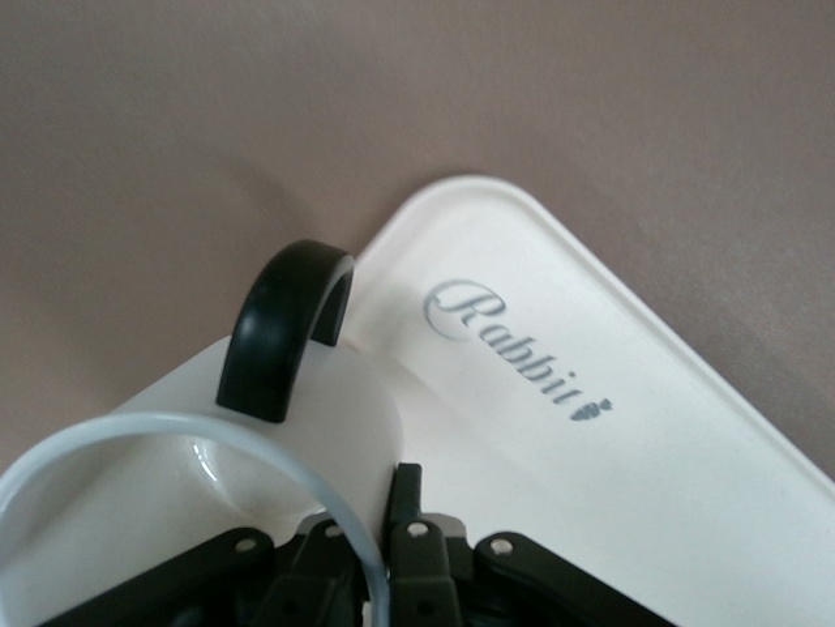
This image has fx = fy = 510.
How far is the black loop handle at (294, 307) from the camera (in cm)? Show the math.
True size: about 4.4 cm
Endpoints: (258, 416), (316, 242)
Apparent size = sqrt((316 - 258)^2 + (416 - 242)^2) = 183 px
Depth = focal length * true size / apparent size = 510 * 4.4 / 183 = 12.3 cm
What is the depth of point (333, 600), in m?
0.090
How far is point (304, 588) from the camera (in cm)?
9.1
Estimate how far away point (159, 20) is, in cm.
18.5
